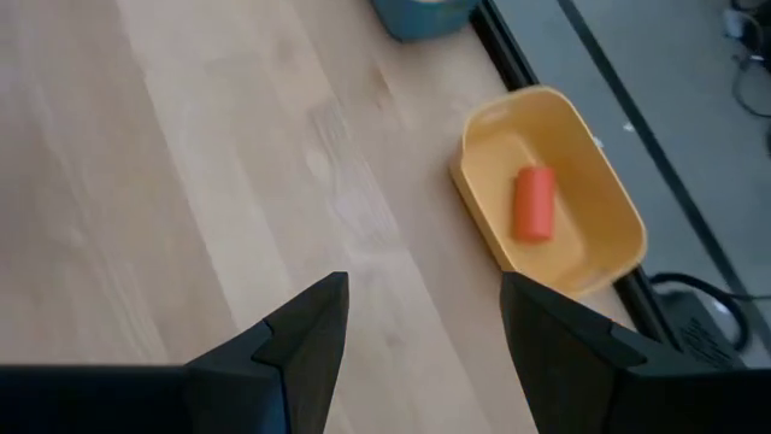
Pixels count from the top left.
If the yellow bowl @ (602,241) were dragged vertically to the bottom of the photo, would the bottom-right quarter contain it?
=> yes
Would the yellow bowl @ (602,241) be on the left or right hand side of a person facing the camera head-on?
=> left
